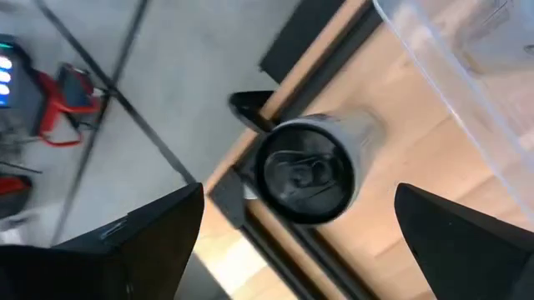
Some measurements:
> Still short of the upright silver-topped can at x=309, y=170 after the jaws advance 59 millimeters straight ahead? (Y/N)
N
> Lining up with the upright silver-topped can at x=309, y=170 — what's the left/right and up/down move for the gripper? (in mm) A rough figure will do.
10 millimeters to the right, 0 millimeters up
